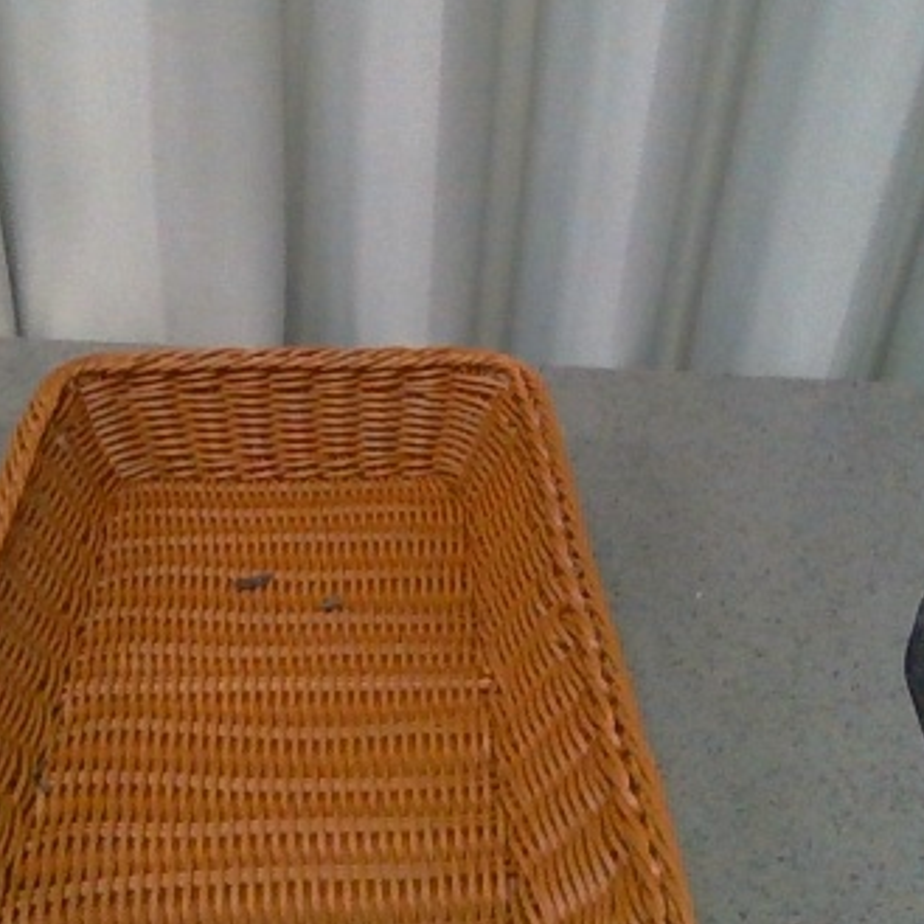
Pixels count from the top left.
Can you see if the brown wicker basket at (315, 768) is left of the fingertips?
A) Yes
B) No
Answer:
A) Yes
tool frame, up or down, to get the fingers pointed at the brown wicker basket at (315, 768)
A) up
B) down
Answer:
B) down
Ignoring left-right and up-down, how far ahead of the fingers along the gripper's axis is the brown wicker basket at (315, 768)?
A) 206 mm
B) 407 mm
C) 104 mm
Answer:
A) 206 mm
